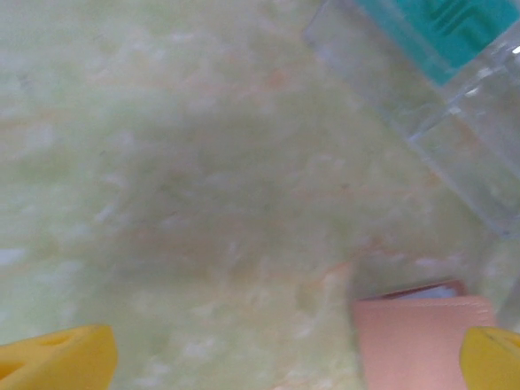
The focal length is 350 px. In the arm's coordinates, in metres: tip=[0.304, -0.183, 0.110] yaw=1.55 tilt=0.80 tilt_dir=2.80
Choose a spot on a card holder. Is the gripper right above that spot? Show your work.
Card holder: at (410, 339)
Going straight down, the gripper lands at: (232, 308)
Offset right in the image ≈ 0.108 m
Offset up in the image ≈ -0.017 m
Image right, in the arm's axes = (cos(yaw), sin(yaw)) = (cos(1.55), sin(1.55)) = (0.021, 1.000)
Image up, in the arm's axes = (-sin(yaw), cos(yaw)) = (-1.000, 0.021)
Move = offset right × image right + offset up × image up = 0.108 × (0.021, 1.000) + (-0.017) × (-1.000, 0.021) = (0.019, 0.108) m
New position = tip + move = (0.304, -0.183) + (0.019, 0.108) = (0.323, -0.075) m
Length of the move = √(0.019² + 0.108²) = 0.110 m
Lined up (within 0.02 m)? 0.110 ≥ 0.02, so no
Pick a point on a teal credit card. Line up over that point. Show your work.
Teal credit card: at (441, 33)
Going straight down, the gripper lands at: (232, 308)
Offset right in the image ≈ 0.109 m
Offset up in the image ≈ 0.160 m
Image right, in the arm's axes = (cos(yaw), sin(yaw)) = (cos(1.55), sin(1.55)) = (0.021, 1.000)
Image up, in the arm's axes = (-sin(yaw), cos(yaw)) = (-1.000, 0.021)
Move = offset right × image right + offset up × image up = 0.109 × (0.021, 1.000) + 0.160 × (-1.000, 0.021) = (-0.158, 0.112) m
New position = tip + move = (0.304, -0.183) + (-0.158, 0.112) = (0.146, -0.071) m
Length of the move = √((-0.158)² + 0.112²) = 0.194 m
Lined up already (within 0.02 m)? 0.194 ≥ 0.02, so no
